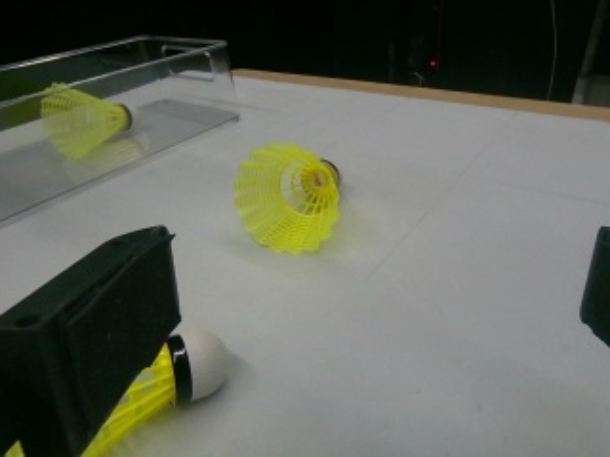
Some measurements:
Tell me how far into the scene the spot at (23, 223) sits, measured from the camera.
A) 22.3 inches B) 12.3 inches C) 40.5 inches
B
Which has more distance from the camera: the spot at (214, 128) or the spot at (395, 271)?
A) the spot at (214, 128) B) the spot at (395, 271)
A
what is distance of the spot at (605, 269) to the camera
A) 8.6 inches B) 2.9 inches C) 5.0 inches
B
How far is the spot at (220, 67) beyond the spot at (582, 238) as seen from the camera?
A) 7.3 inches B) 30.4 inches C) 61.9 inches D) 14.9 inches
A
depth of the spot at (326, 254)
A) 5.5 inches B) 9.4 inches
B
